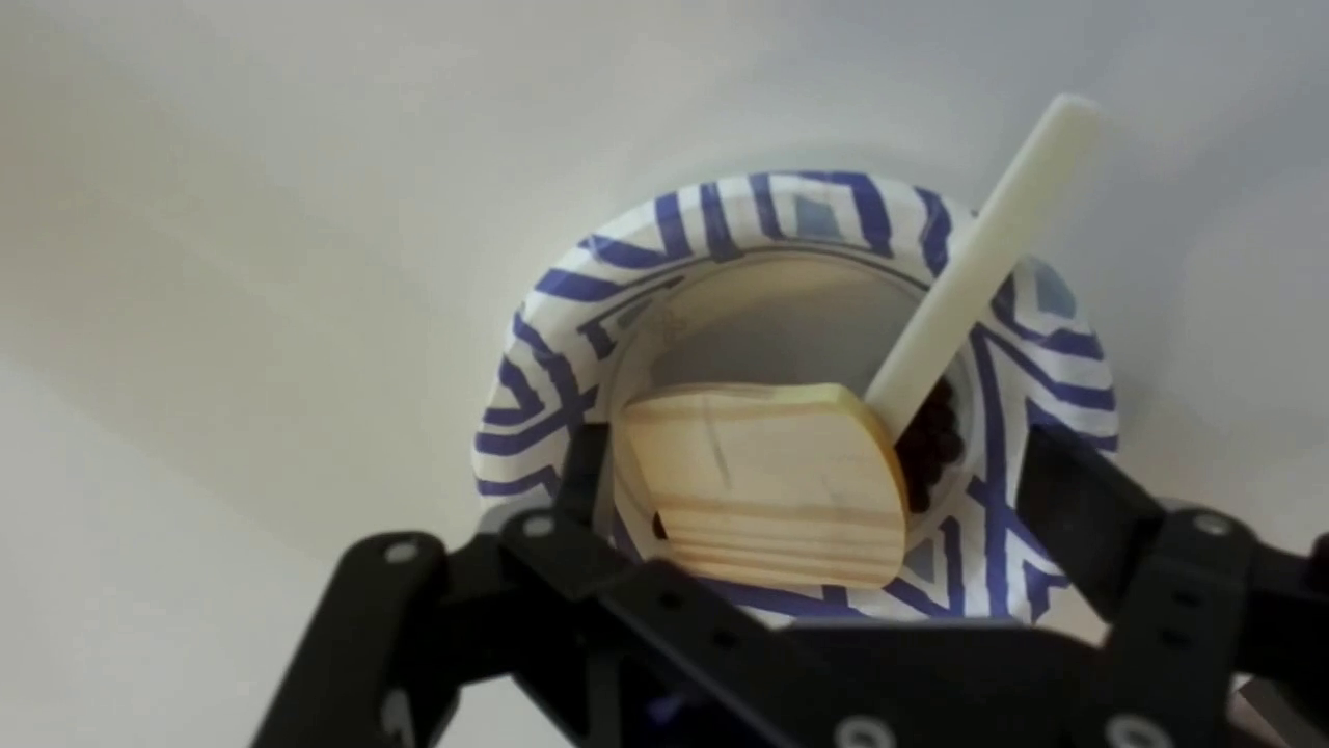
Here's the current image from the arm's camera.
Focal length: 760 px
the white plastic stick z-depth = 14cm.
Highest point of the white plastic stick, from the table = 5cm.
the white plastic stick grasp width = 1cm.
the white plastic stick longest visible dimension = 8cm.
